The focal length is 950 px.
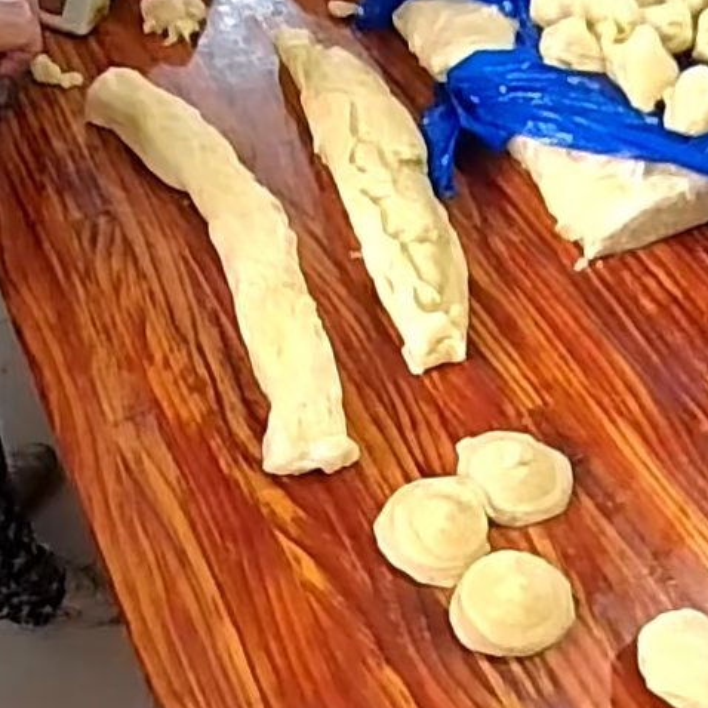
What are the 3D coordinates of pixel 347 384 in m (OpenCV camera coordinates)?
(-0.006, 0.026, 0.804)

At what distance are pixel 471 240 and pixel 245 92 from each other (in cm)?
33.5

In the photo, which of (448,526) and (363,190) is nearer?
(448,526)

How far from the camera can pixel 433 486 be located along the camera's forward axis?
720mm

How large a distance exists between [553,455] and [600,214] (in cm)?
25.6

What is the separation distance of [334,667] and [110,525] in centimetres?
20.7

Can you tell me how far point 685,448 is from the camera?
76.4 centimetres

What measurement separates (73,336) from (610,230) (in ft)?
1.616

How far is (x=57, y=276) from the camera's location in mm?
890

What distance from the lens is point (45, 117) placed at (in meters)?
1.029

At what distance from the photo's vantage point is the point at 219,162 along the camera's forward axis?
3.014ft

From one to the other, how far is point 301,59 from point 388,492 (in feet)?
1.659

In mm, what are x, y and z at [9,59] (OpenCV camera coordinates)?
(-354, -301, 978)

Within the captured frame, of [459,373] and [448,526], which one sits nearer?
[448,526]

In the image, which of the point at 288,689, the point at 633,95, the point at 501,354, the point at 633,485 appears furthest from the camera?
the point at 633,95

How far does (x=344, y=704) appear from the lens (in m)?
0.642

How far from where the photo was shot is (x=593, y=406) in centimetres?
79.0

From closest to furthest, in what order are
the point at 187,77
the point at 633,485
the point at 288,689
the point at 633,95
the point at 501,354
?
the point at 288,689 < the point at 633,485 < the point at 501,354 < the point at 633,95 < the point at 187,77

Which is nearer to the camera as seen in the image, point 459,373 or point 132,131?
point 459,373

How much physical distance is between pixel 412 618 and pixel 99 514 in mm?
254

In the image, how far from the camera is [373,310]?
2.790 ft

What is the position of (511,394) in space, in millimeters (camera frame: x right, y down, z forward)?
(132, 35, 797)

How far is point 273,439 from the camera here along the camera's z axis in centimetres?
73.8
